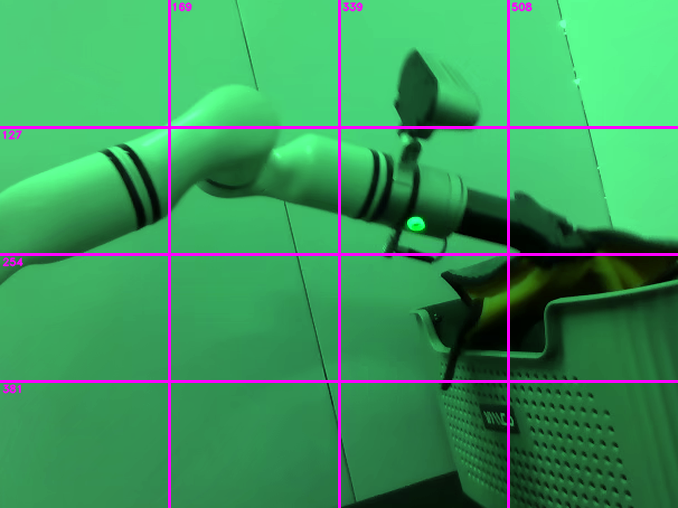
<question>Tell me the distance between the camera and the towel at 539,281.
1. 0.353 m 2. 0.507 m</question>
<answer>2.</answer>
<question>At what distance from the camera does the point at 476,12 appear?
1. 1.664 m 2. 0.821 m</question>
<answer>2.</answer>
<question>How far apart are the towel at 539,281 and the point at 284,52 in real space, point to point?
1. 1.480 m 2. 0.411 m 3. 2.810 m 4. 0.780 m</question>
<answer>2.</answer>
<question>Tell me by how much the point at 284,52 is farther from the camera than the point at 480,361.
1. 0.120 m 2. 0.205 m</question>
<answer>2.</answer>
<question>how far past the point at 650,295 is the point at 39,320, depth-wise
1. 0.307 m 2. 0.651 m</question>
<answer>1.</answer>
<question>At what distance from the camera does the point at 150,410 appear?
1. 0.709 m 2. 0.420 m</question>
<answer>1.</answer>
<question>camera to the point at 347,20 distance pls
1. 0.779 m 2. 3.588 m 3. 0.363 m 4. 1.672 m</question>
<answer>1.</answer>
